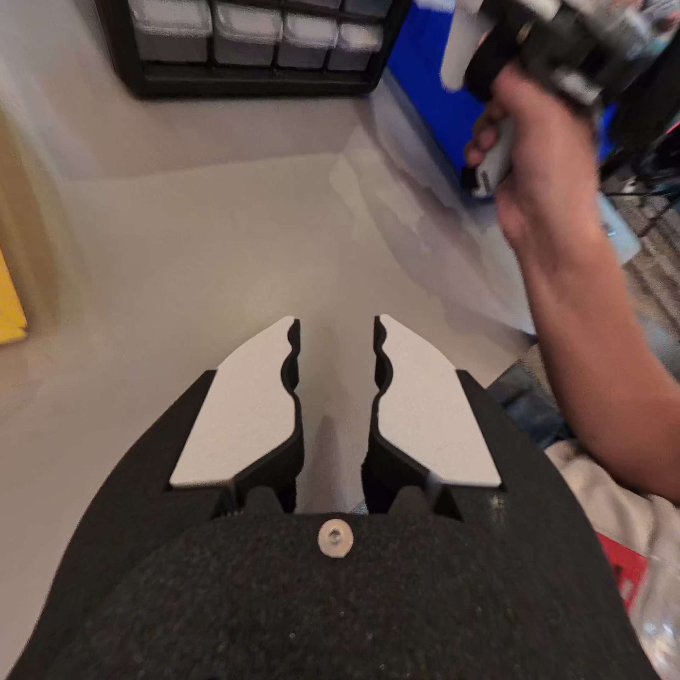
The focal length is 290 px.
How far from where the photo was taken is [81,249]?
7.00 inches

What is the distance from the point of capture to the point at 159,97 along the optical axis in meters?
0.237

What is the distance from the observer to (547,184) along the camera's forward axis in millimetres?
208

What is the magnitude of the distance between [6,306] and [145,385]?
0.228ft

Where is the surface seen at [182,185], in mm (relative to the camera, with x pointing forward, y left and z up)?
(218, 120, 118)

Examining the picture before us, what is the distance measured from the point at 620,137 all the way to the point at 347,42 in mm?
250

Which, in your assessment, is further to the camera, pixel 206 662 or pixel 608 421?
pixel 608 421

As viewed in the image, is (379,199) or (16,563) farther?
(379,199)

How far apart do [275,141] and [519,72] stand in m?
0.196

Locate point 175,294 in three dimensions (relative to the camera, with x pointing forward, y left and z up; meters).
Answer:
(0.189, 0.109, 0.030)

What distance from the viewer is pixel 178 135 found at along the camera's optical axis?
0.758 ft

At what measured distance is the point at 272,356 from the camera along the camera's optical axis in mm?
99

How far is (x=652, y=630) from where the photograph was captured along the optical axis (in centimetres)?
18.5

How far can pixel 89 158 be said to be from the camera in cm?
19.9

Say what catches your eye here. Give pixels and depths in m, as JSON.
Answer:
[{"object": "desk", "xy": [220, 239], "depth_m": 0.214}]

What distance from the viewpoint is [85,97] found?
21.3cm

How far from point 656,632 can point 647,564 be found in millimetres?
40

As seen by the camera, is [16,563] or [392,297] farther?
[392,297]
